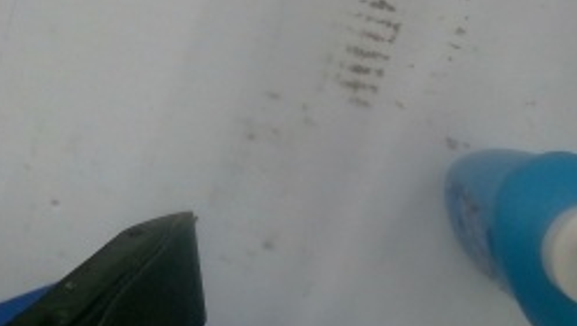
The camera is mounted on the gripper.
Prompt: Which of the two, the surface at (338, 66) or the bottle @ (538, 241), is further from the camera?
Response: Of the pair the surface at (338, 66) and the bottle @ (538, 241), the one farther out is the surface at (338, 66).

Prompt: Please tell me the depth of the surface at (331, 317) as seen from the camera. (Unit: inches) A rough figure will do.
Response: The surface at (331, 317) appears at a camera distance of 14 inches.

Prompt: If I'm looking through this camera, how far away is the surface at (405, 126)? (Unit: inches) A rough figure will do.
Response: The distance from the camera to the surface at (405, 126) is 13 inches.

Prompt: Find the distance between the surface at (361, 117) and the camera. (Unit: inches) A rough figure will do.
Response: The surface at (361, 117) lies at roughly 14 inches from the camera.

